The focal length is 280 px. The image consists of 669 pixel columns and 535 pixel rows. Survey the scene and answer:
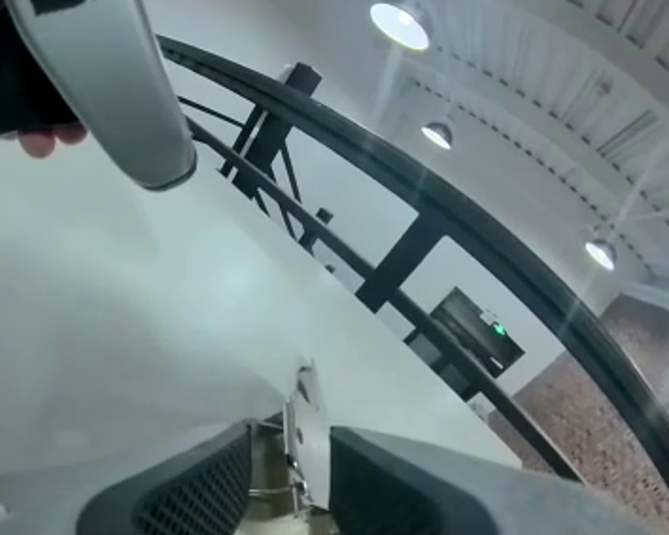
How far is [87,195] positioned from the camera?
8.71 inches

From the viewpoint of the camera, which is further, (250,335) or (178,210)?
(178,210)

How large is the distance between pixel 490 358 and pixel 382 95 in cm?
550.0

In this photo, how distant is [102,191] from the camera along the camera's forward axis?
242 mm

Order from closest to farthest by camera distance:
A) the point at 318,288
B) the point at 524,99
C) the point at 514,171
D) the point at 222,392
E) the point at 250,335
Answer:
the point at 222,392 < the point at 250,335 < the point at 318,288 < the point at 524,99 < the point at 514,171

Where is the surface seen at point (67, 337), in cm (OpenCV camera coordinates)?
(-14.8, 3.8, 11.6)

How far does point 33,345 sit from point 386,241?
19.614 feet

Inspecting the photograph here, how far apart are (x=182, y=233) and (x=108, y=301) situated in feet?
0.452

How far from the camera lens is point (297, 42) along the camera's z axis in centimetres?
302.0

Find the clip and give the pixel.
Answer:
[301, 428]

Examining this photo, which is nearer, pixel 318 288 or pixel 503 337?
pixel 318 288

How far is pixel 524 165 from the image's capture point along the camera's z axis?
4.744m

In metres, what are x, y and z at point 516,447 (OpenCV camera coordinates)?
(3.023, 2.792, 3.817)

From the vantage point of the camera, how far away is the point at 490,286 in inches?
206.62

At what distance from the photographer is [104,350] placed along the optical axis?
0.128 meters

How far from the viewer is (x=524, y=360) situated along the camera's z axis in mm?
5076

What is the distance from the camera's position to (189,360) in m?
0.166

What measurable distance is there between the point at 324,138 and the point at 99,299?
1.950ft
